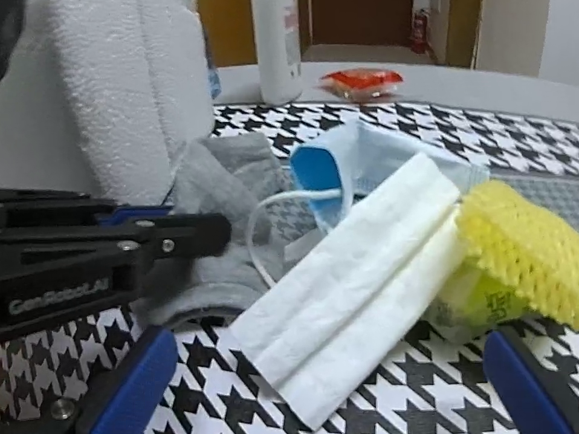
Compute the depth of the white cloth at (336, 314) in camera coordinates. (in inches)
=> 5.5
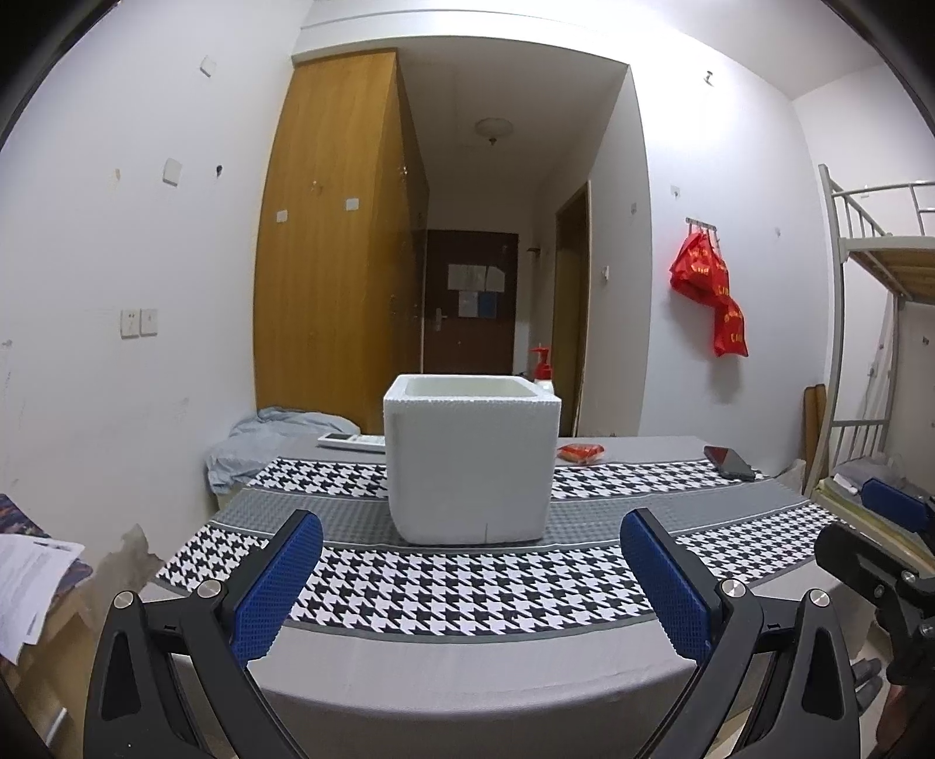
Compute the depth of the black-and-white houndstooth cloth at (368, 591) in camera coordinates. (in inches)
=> 11.3
